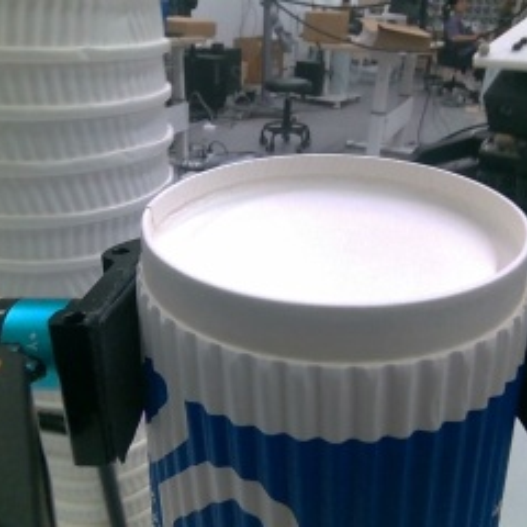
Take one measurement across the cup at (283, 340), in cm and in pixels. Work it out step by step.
Physical span ≈ 6.0 cm
Opposite edges: (143, 340), (525, 340)
Apparent span = 525 − 143 = 382 px
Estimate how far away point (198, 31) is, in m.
2.486
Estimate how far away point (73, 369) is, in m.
0.075
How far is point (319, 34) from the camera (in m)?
2.545
